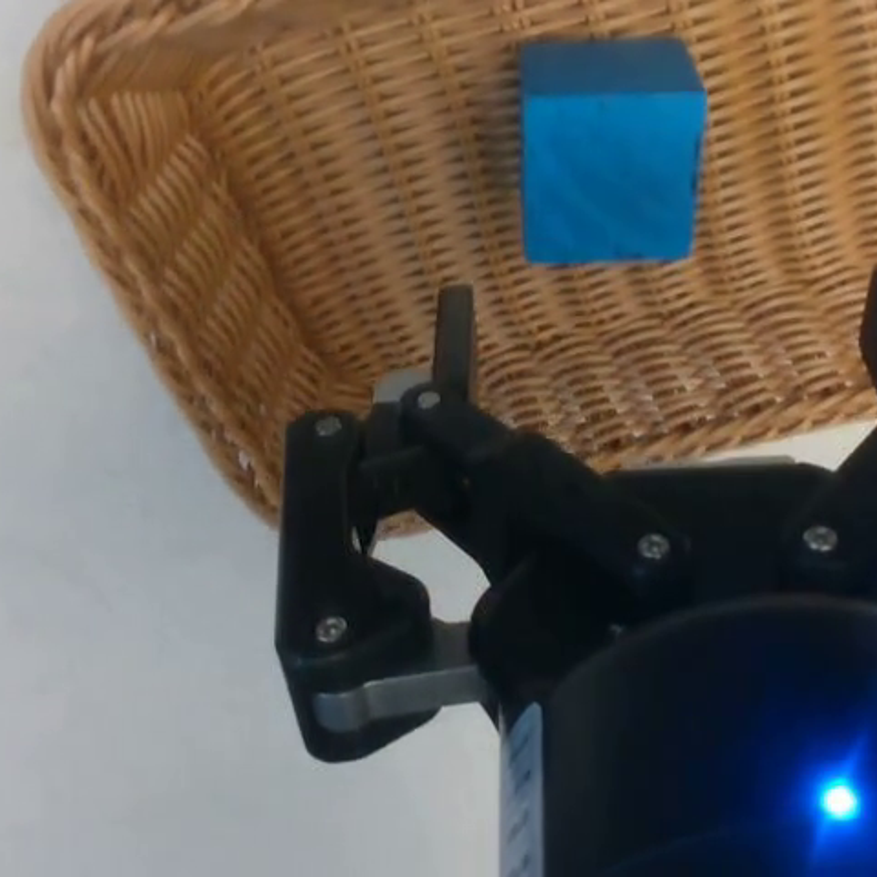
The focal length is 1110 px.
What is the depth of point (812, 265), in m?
0.39
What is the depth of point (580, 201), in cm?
31.7
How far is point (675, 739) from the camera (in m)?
0.11
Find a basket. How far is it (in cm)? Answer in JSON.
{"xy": [273, 172], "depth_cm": 35.9}
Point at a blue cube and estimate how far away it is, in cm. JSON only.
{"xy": [614, 110], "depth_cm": 30.0}
